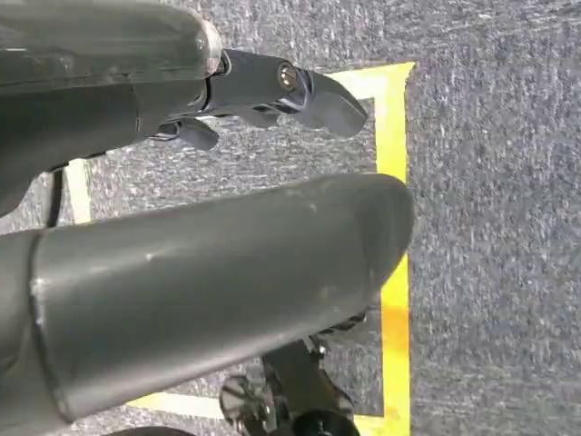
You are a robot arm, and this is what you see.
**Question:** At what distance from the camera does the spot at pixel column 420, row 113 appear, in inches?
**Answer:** about 23.4 in

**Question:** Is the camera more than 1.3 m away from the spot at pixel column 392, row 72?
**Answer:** no

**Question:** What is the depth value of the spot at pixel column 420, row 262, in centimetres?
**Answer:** about 65.0 cm

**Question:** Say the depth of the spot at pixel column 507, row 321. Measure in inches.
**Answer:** about 25.4 in

